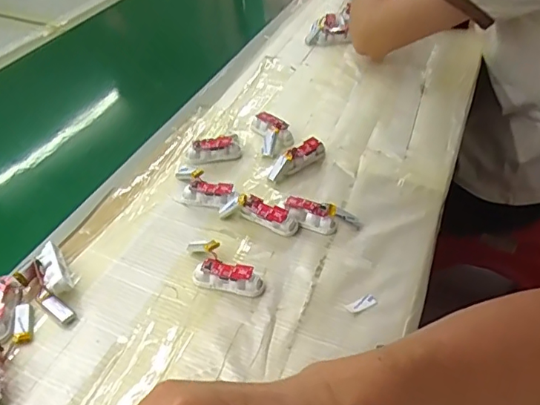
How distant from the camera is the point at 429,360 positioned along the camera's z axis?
0.282 meters

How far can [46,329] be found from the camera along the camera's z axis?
420 mm

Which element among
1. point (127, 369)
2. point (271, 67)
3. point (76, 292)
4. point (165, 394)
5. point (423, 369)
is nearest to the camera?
point (165, 394)

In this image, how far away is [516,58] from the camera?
0.741m

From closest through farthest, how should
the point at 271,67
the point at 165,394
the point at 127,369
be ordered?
the point at 165,394 < the point at 127,369 < the point at 271,67

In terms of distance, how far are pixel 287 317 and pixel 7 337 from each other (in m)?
0.221

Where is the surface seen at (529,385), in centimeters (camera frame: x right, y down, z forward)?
(14.8, 10.4, 29.5)

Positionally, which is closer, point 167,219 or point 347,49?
point 167,219

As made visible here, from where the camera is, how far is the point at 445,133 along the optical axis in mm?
629

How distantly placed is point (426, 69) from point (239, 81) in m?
0.272

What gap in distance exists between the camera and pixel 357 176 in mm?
560

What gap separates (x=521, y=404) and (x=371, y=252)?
202 mm

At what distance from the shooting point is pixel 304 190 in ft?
1.812

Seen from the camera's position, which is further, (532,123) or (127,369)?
(532,123)

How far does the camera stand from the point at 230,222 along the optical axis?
0.513 meters

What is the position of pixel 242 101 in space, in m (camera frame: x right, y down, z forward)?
(-0.036, -0.132, 0.679)

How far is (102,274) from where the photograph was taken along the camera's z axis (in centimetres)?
46.0

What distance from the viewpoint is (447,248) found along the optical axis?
97.5 cm

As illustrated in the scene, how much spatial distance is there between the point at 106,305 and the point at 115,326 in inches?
0.95

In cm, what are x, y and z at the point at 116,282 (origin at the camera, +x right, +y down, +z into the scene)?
(-13.5, 7.0, 45.6)

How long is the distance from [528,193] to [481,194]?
72 mm

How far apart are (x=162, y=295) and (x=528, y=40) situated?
61.0 centimetres

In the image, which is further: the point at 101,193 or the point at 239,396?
the point at 101,193
